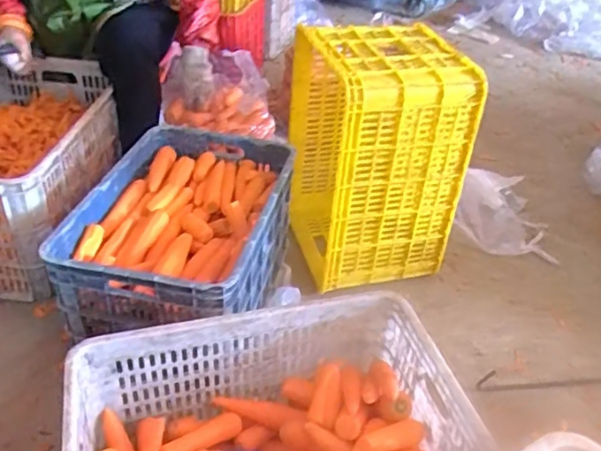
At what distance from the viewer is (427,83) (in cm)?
113.8

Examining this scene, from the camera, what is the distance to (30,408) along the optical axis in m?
1.083

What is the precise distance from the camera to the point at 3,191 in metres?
1.149

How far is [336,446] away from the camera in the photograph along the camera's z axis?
36.31 inches

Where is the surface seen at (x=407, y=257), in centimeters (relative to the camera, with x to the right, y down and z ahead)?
(24.9, 7.5, 139.3)

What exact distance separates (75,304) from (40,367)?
17.6 centimetres

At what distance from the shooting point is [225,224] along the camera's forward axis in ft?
4.136

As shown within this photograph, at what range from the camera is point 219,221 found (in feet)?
4.123

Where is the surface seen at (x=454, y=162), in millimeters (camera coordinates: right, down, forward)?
(329, -135, 1269)

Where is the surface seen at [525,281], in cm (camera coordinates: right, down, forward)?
(56.8, 14.2, 150.3)

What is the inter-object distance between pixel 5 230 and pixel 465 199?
1.148 m

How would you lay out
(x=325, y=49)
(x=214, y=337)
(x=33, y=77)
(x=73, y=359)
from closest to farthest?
(x=73, y=359) → (x=214, y=337) → (x=325, y=49) → (x=33, y=77)

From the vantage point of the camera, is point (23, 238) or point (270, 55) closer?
point (23, 238)

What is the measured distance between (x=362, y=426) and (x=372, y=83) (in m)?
0.603

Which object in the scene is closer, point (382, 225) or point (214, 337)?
point (214, 337)

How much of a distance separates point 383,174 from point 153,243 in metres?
0.488

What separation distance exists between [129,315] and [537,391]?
0.802 meters

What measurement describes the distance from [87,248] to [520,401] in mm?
892

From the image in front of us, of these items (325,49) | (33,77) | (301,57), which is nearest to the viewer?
(325,49)

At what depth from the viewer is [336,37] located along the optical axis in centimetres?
127.4

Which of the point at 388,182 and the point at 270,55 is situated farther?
the point at 270,55

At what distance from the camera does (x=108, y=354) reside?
88.2 centimetres

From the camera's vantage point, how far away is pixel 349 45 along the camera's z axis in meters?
1.283
